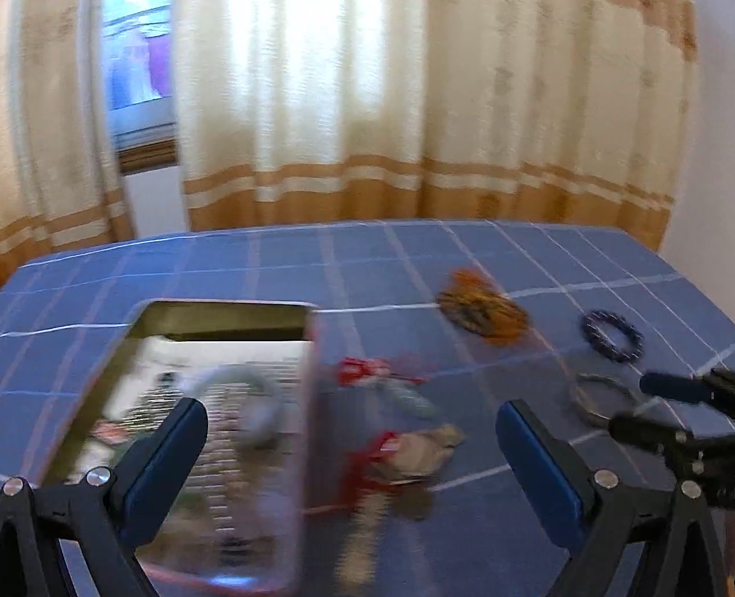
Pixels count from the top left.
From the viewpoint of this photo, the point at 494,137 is 79.6 centimetres away.
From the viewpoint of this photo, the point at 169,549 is 13.5 centimetres away.
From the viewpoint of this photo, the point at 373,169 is 84.0 centimetres away.
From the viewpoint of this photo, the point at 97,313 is 29.5 centimetres away.
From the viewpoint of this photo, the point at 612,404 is 24.1 centimetres away.
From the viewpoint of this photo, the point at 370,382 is 25.6 centimetres away.
